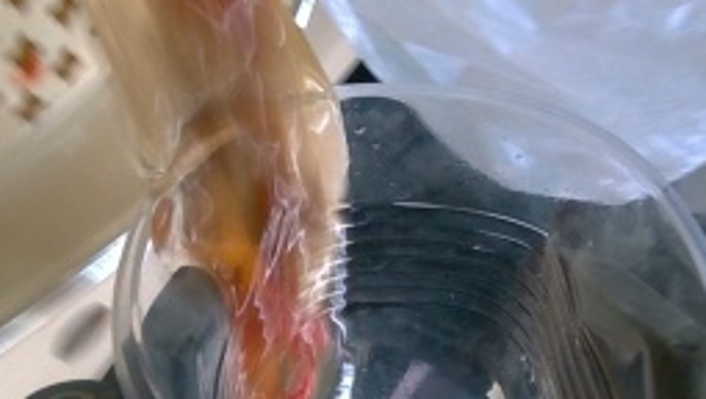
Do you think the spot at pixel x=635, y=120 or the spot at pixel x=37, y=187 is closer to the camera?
The spot at pixel x=37, y=187
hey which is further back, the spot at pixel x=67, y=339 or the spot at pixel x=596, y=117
The spot at pixel x=67, y=339
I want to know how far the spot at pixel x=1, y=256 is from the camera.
0.112 m
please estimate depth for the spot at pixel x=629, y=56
0.209 m
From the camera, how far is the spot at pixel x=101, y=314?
0.434 m
